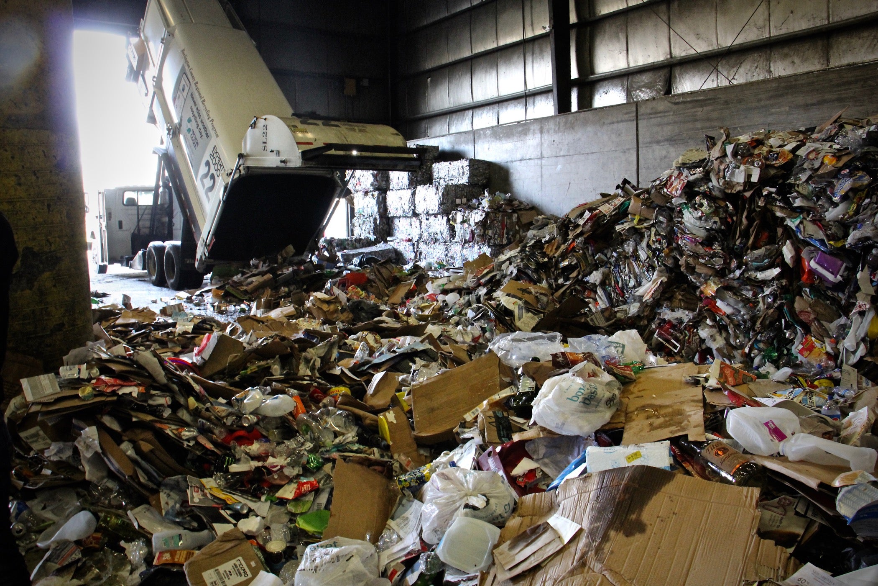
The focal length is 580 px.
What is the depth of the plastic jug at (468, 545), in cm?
192.4
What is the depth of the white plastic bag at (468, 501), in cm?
206.6
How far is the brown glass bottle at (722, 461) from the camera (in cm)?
199.2
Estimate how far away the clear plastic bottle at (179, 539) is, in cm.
218.6
